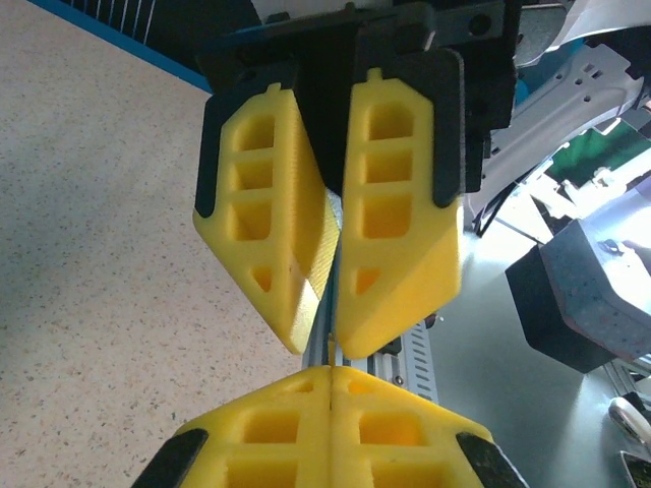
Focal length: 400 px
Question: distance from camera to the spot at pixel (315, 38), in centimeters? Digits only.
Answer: 11.1

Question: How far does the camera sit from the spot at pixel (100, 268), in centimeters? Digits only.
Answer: 33.6

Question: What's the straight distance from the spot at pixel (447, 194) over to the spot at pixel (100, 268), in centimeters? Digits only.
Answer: 33.6

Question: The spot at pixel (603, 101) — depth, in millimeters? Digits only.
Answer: 348

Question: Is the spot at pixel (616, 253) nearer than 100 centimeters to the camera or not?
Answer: Yes.

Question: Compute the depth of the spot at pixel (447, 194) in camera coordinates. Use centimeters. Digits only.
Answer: 8.2

